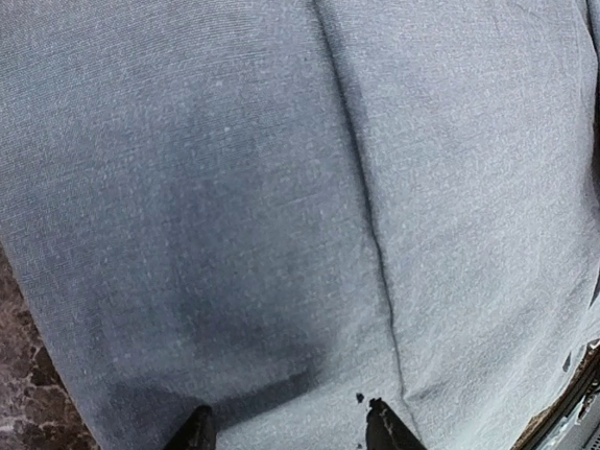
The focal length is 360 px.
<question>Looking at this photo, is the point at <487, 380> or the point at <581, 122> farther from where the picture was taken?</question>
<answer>the point at <581, 122></answer>
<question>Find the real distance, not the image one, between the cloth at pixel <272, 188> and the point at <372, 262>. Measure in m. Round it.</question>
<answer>~0.04m</answer>
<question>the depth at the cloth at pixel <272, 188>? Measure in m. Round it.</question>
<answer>~0.09m</answer>
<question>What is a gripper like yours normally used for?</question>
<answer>Grasping and moving objects</answer>
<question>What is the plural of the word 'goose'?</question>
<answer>Geese</answer>
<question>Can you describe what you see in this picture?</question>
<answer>A close view of a large greyish-blue cloth with a long crease or seam, lying over a dark brown mottled surface, with two black gripper tips at the bottom edge.</answer>
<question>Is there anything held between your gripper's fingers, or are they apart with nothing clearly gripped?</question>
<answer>Apart, nothing clearly gripped</answer>
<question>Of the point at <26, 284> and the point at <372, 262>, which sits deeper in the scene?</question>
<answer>the point at <372, 262></answer>
